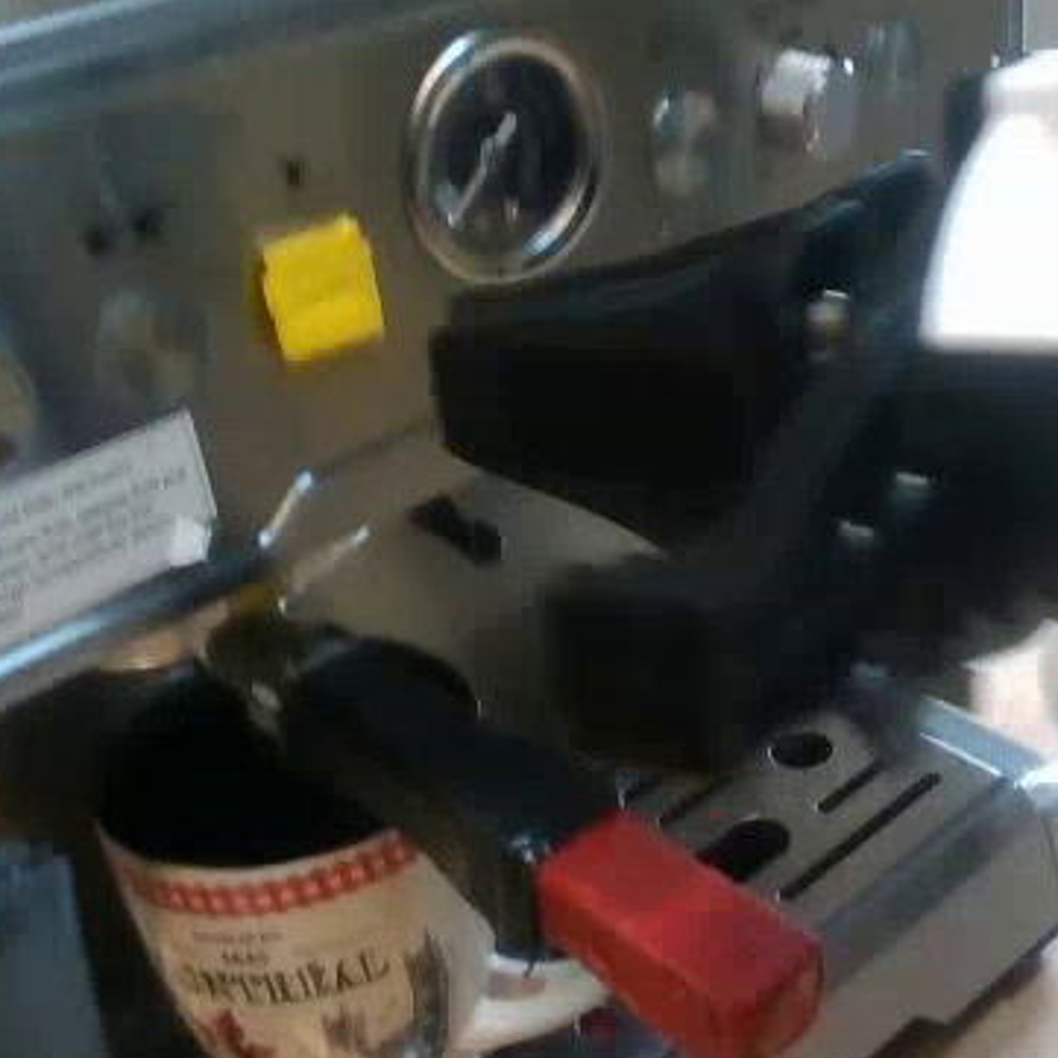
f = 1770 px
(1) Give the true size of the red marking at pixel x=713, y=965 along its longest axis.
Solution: 1.9 inches
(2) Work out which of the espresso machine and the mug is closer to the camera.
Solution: the espresso machine
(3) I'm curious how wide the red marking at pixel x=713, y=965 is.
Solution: 1.0 inches
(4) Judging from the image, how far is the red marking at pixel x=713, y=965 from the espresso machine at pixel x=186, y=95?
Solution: 6.0 inches
